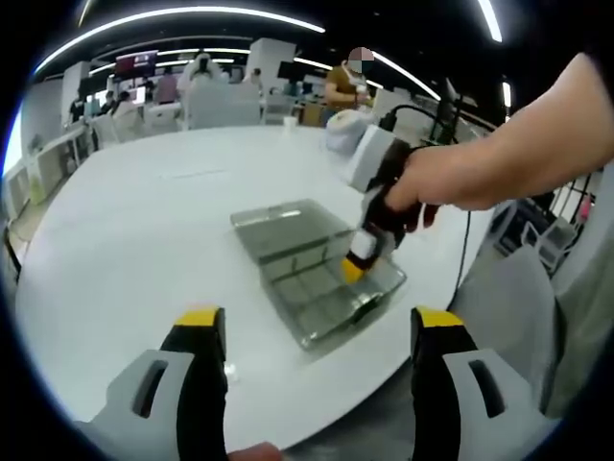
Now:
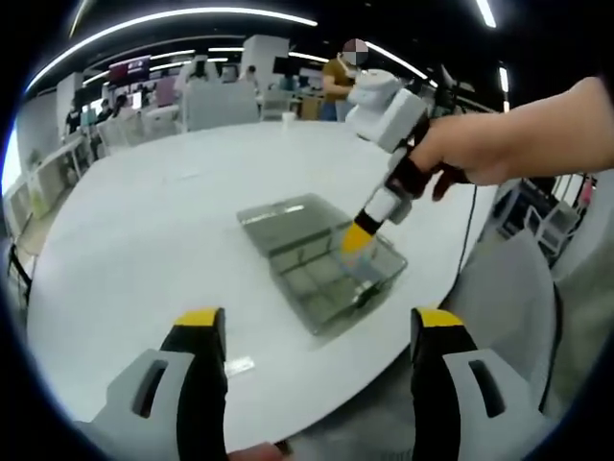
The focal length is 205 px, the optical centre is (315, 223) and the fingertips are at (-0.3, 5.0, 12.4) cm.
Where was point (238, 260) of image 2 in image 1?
[229, 265]
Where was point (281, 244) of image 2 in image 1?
[274, 251]
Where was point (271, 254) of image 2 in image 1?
[263, 261]
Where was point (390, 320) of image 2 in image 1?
[388, 334]
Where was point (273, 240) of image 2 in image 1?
[267, 246]
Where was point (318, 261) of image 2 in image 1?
[312, 271]
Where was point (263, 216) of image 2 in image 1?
[257, 220]
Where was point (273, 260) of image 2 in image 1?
[265, 268]
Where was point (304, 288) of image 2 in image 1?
[297, 299]
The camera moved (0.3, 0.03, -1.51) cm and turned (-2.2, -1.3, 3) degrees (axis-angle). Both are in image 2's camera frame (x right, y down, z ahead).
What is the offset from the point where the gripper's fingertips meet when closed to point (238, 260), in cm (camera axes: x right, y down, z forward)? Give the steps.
Match in image 1: (229, 265)
Lens distortion: small
Without the rotation = (229, 265) rotated by (2.2, 1.3, -3) degrees = (237, 261)
Shift in x = 237 - 238 = -1 px, too small to triangulate
Depth ≈ 29.1 cm
Right of the camera ≈ -11.7 cm
Down from the camera ≈ 5.7 cm
Offset = (right, down, depth) - fingertips = (-11.7, 5.7, 29.1) - (-0.3, 5.0, 12.4) = (-11.4, 0.7, 16.7) cm
Between the fingers? no
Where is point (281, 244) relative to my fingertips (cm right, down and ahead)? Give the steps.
Match in image 1: (274, 251)
Lens distortion: small
Without the rotation = (274, 251) rotated by (2.2, 1.3, -3) degrees = (280, 245)
Shift in x = 280 - 281 = -1 px, too small to triangulate
Depth ≈ 29.1 cm
Right of the camera = (x - centre x) · depth / focal length = (281 - 315) · 29.1 / 205 = -4.8 cm
Down from the camera = (y - centre y) · depth / focal length = (244 - 223) · 29.1 / 205 = 3.0 cm
Offset = (right, down, depth) - fingertips = (-4.8, 3.0, 29.1) - (-0.3, 5.0, 12.4) = (-4.5, -2.0, 16.7) cm
Between the fingers? no
